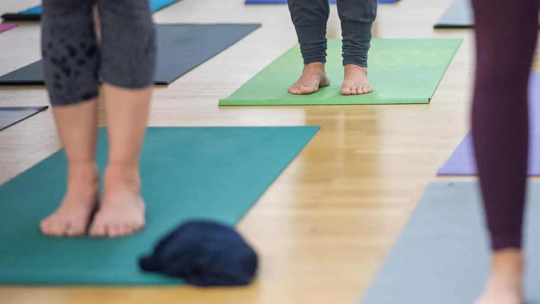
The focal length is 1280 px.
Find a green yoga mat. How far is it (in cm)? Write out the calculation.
Location: (384, 74)
Edge pixels: (219, 100), (451, 60)
Apparent size = √((451 − 219)² + (100 − 60)²) = 235 px
Actual size ≈ 69.6 cm
Distance from the camera = focal length × actual size / apparent size = 1280 × 69.6 / 235 = 379.1 cm
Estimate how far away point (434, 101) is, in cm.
339.5
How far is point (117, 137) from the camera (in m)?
2.39
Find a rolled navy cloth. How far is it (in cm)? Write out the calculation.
Location: (204, 255)
Edge pixels: (141, 257), (256, 259)
Apparent size = √((256 − 141)² + (259 − 257)²) = 115 px
Actual size ≈ 19.8 cm
Distance from the camera = focal length × actual size / apparent size = 1280 × 19.8 / 115 = 220.4 cm
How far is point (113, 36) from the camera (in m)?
2.39
